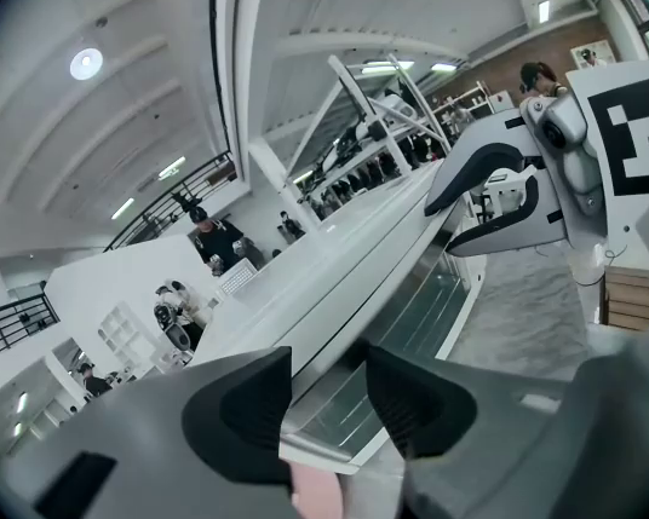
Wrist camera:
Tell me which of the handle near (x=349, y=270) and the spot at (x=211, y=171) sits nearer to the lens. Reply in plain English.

In this photo, of the handle near (x=349, y=270) and the spot at (x=211, y=171), the one closer to the camera is the handle near (x=349, y=270).

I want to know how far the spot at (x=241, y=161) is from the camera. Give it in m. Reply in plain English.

In camera coordinates, the spot at (x=241, y=161) has a depth of 3.47 meters.

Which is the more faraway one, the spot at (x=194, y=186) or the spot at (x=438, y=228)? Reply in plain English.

Depth comparison of the spot at (x=194, y=186) and the spot at (x=438, y=228): the farther is the spot at (x=194, y=186).

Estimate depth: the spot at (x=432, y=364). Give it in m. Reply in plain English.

Measured from the camera, the spot at (x=432, y=364) is 0.06 meters away.

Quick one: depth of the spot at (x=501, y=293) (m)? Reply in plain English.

From the viewpoint of this photo, the spot at (x=501, y=293) is 0.26 meters away.

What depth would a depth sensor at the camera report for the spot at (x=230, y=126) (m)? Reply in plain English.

Looking through the camera, the spot at (x=230, y=126) is about 2.22 meters away.

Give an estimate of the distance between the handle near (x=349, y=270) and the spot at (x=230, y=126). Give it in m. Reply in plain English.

The estimated distance from the spot at (x=230, y=126) to the handle near (x=349, y=270) is 3.21 meters.

